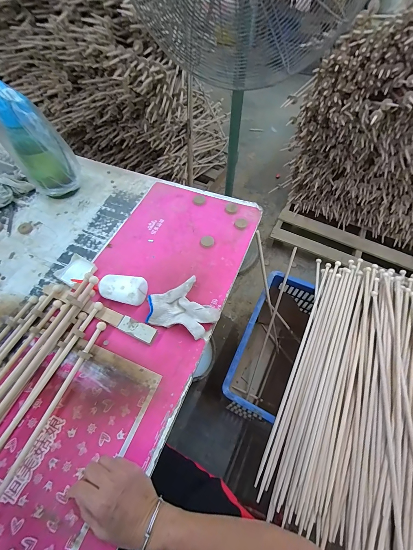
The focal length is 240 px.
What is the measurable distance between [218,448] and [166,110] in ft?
4.49

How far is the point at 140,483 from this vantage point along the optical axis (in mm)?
374

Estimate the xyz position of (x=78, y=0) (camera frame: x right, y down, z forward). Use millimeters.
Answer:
(-455, -976, 867)

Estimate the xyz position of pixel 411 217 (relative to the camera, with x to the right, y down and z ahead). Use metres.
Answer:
(1.002, -0.284, 1.194)

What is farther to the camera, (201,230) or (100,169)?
(100,169)

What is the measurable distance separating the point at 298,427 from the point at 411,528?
0.834ft

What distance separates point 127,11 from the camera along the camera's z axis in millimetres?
810

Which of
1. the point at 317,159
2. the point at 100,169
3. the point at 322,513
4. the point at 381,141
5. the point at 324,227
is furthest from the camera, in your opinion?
the point at 324,227

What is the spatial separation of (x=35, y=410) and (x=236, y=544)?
394 mm

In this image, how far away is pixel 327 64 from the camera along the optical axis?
36.16 inches

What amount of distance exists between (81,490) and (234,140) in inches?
39.32

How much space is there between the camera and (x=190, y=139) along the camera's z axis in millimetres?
1299

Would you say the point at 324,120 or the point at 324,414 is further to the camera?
the point at 324,120

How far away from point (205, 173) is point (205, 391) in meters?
1.25

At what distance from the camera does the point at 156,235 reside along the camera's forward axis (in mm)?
662

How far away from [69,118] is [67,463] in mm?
1348

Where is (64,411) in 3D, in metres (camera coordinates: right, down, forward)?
(-0.264, 0.253, 0.452)

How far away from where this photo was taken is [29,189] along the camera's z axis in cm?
75.3

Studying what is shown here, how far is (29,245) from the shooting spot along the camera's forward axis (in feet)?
2.16

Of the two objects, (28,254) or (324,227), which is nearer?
(28,254)

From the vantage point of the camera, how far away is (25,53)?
1.06 meters

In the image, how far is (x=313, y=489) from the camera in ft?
1.82

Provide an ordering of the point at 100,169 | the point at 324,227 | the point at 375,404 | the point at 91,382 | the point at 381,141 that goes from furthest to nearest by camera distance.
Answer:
1. the point at 324,227
2. the point at 381,141
3. the point at 100,169
4. the point at 375,404
5. the point at 91,382
